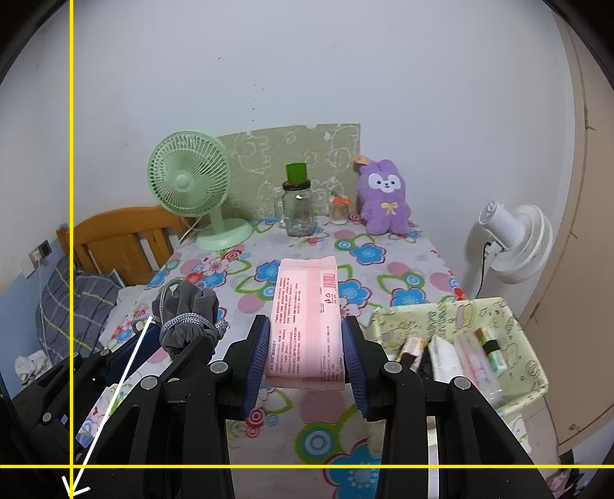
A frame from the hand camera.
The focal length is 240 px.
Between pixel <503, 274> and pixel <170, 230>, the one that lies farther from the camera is pixel <170, 230>.
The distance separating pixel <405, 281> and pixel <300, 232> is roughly 29.9cm.
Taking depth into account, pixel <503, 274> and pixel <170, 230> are 117.4cm apart.
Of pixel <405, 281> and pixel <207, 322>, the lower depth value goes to pixel <207, 322>.
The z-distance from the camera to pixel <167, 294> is 14.8cm.
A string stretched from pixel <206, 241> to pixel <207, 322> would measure 53.3cm.
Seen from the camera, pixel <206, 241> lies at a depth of 62.3cm.
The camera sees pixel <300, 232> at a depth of 61.8cm.
